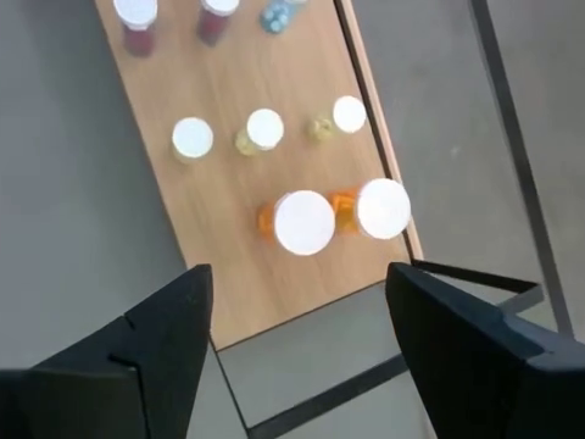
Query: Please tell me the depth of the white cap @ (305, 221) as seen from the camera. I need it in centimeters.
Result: Around 27.8 cm.
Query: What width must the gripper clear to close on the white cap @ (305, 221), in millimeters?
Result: roughly 44 mm
